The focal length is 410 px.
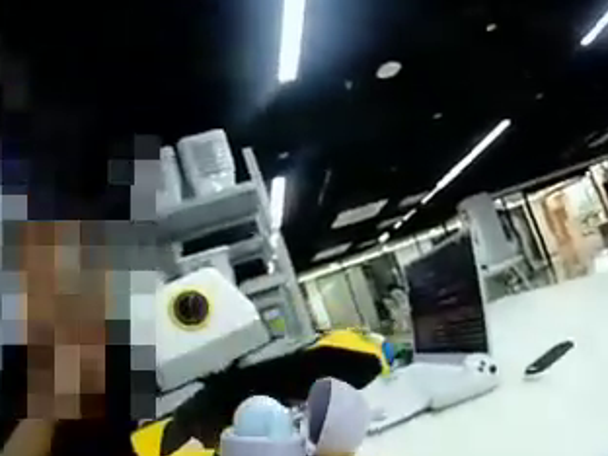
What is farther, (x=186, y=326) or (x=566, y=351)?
(x=566, y=351)

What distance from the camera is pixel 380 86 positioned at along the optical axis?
132.30 inches

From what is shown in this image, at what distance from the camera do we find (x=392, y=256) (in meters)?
5.74

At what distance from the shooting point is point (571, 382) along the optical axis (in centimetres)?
43.2

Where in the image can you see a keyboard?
(437, 384)

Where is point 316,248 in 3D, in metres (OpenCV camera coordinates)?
(0.179, 0.290, 5.826)

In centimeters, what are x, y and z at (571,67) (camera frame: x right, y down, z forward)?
(301.4, -183.8, 363.5)

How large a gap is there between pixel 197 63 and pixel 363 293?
13.098 feet

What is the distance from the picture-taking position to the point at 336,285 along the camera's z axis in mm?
5717

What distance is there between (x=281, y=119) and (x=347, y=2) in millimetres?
1275

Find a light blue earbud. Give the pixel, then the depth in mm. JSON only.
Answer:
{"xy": [260, 419], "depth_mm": 95}

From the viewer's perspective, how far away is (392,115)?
385.3cm

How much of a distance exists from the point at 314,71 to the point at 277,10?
2.440 feet

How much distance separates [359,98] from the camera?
3436 millimetres

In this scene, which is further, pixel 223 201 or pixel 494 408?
pixel 223 201

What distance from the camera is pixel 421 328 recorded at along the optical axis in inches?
35.99

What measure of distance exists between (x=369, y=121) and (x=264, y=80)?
4.323 ft

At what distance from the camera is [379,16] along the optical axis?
8.392ft

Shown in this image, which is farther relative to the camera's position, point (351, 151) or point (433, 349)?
point (351, 151)
